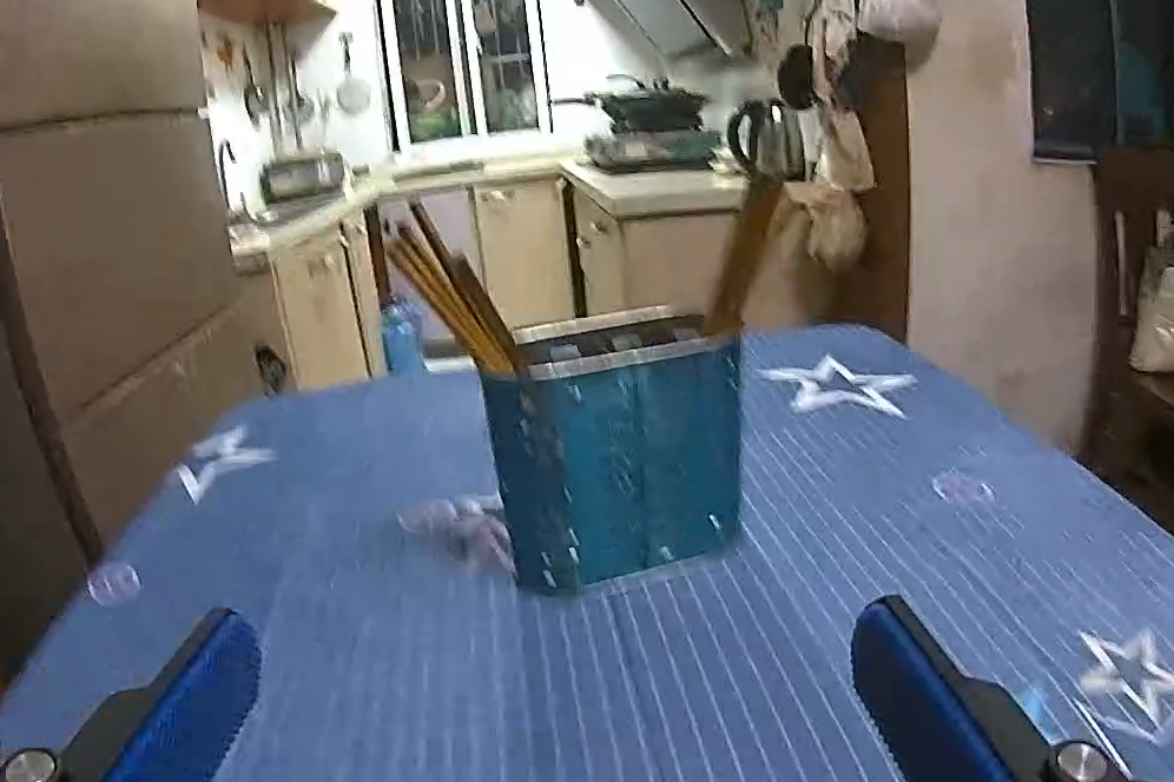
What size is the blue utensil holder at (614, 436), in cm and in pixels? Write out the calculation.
Physical size: about 15.3 cm
Edges: (603, 317), (645, 569)
Size in pixels = sqrt((645 - 603)^2 + (569 - 317)^2) = 255 px
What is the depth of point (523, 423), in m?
0.379
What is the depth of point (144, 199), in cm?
87.9
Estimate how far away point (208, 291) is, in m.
1.068
